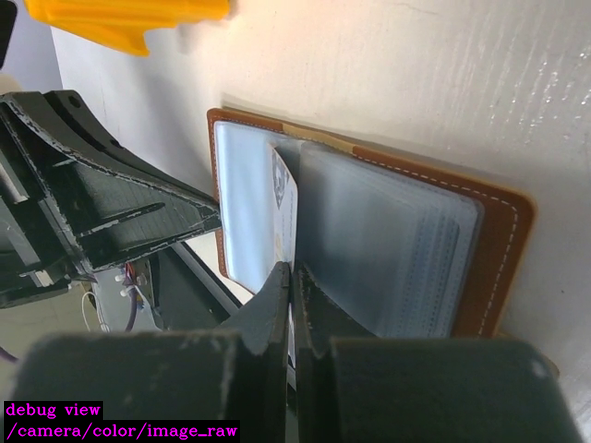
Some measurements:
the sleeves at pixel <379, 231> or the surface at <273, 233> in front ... The sleeves at pixel <379, 231>
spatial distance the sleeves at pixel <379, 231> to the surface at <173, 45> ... 187 millimeters
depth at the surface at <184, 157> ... 259 millimeters
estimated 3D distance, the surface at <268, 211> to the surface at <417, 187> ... 82 millimeters
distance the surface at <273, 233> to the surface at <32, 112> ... 133 millimeters
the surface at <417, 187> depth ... 112 millimeters
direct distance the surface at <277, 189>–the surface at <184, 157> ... 127 millimeters
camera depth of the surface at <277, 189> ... 157 millimeters
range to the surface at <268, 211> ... 177 millimeters
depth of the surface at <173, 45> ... 232 millimeters
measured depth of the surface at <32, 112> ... 182 millimeters
